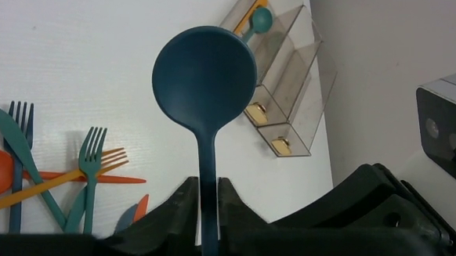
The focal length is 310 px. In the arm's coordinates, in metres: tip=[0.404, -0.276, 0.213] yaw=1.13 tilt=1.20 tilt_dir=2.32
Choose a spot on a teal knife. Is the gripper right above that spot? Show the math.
Teal knife: pixel (7, 126)
Going straight down, the gripper lands at: (65, 190)
Error right in the picture ≈ -0.056 m
Error up in the picture ≈ 0.053 m
Picture right, in the arm's axes = (cos(yaw), sin(yaw)) = (cos(1.13), sin(1.13)) = (0.427, 0.904)
Picture up, in the arm's axes = (-sin(yaw), cos(yaw)) = (-0.904, 0.427)
Move = error right × picture right + error up × picture up = -0.056 × (0.427, 0.904) + 0.053 × (-0.904, 0.427) = (-0.072, -0.028) m
Goal = tip + move = (0.404, -0.276) + (-0.072, -0.028) = (0.332, -0.304) m
Length of the move = √((-0.072)² + (-0.028)²) = 0.077 m
Lined up (within 0.02 m)? 0.077 ≥ 0.02, so no
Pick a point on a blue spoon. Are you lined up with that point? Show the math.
Blue spoon: pixel (205, 69)
Going straight down, the gripper lands at: (65, 190)
Error right in the picture ≈ -0.020 m, after correcting for the viewing angle (in raw pixels, the point is right of the landing spot)
Error up in the picture ≈ 0.046 m
Picture right, in the arm's axes = (cos(yaw), sin(yaw)) = (cos(1.13), sin(1.13)) = (0.427, 0.904)
Picture up, in the arm's axes = (-sin(yaw), cos(yaw)) = (-0.904, 0.427)
Move = error right × picture right + error up × picture up = -0.020 × (0.427, 0.904) + 0.046 × (-0.904, 0.427) = (-0.050, 0.002) m
Goal = tip + move = (0.404, -0.276) + (-0.050, 0.002) = (0.354, -0.274) m
Length of the move = √((-0.050)² + 0.002²) = 0.050 m
Lined up (within 0.02 m)? 0.050 ≥ 0.02, so no
